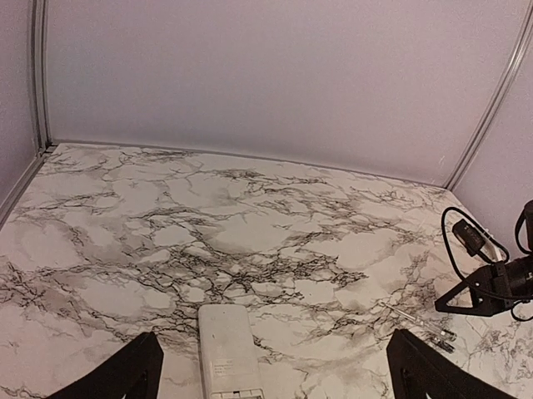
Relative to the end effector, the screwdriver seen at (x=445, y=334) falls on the right.
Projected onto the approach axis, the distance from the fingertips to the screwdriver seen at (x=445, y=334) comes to 0.170 m.
